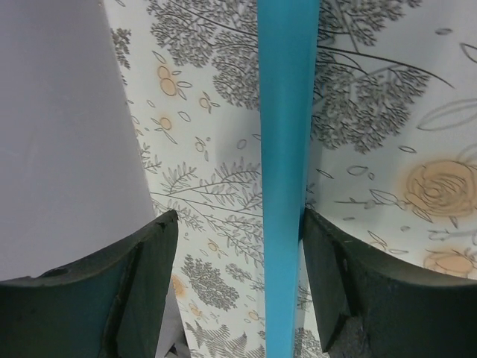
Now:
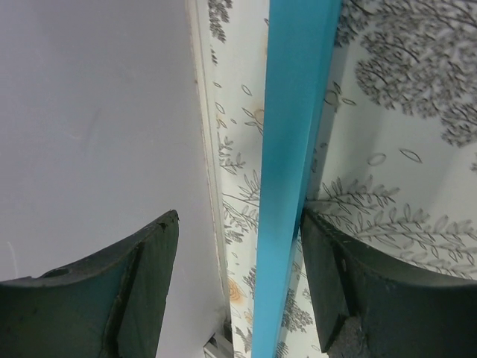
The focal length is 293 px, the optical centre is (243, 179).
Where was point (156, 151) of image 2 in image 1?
[94, 164]
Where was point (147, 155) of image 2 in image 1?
[84, 168]
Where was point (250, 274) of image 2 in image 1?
[185, 264]
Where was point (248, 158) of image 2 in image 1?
[162, 158]
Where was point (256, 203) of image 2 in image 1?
[177, 196]
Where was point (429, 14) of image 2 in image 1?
[242, 44]
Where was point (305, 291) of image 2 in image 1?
[226, 267]
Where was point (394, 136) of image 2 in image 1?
[247, 126]
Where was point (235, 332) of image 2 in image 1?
[186, 328]
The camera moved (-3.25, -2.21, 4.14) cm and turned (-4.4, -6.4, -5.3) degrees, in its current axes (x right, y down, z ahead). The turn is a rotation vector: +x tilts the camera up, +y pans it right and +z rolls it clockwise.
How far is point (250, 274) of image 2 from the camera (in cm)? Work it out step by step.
Same point in image 1: (185, 264)
Lens distortion: small
Without the rotation = (185, 264) rotated by (4.4, 6.4, 5.3) degrees = (213, 235)
Shift in y = 235 - 274 = -39 px
Pixels from centre = 235 - 179 = 56 px
Depth = (focal length * move down - pixels from centre * move ahead) / shift = (293 * (-2.21) - 56 * 4.14) / (-39) = (-647.53 - 231.84) / (-39) = -879.37 / (-39) = 22.5 cm
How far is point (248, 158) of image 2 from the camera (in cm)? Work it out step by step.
Same point in image 1: (162, 158)
Lens distortion: small
Without the rotation = (162, 158) rotated by (4.4, 6.4, 5.3) degrees = (199, 130)
Shift in x = 199 - 248 = -49 px
Pixels from centre = 199 - 243 = -44 px
Depth = (focal length * move right - pixels from centre * move ahead) / shift = (293 * (-3.25) - (-44) * 4.14) / (-49) = (-952.25 - (-182.16)) / (-49) = -770.09 / (-49) = 15.7 cm
